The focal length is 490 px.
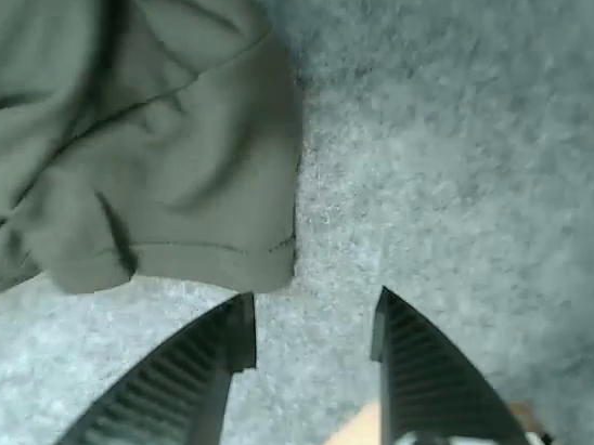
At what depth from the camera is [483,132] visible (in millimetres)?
193

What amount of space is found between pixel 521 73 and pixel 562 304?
10.3cm

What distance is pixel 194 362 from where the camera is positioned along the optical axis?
10.4 centimetres

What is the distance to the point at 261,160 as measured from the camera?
17.8cm

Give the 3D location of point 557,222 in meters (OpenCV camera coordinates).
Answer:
(0.107, 0.000, 0.206)

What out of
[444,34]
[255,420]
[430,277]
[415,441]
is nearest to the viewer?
[415,441]

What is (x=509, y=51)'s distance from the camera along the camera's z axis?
0.183 meters

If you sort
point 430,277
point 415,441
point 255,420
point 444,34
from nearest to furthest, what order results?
point 415,441 → point 444,34 → point 430,277 → point 255,420

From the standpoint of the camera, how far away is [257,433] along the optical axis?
24.4 centimetres

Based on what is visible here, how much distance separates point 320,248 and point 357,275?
0.021 m

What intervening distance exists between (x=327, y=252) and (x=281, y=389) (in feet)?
0.243

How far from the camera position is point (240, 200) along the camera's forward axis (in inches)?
7.44

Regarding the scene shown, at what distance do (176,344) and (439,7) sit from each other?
14.7cm

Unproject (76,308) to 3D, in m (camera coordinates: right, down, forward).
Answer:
(-0.099, 0.038, 0.217)

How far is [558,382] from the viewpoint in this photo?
0.760ft

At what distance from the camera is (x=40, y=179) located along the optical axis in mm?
171

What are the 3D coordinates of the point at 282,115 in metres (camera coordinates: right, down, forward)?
(-0.005, -0.037, 0.168)

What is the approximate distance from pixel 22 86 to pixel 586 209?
21.6cm

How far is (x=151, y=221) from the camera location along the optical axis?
19.4 centimetres

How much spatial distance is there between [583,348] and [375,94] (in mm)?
150

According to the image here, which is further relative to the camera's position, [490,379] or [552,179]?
[490,379]

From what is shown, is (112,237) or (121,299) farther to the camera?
(121,299)
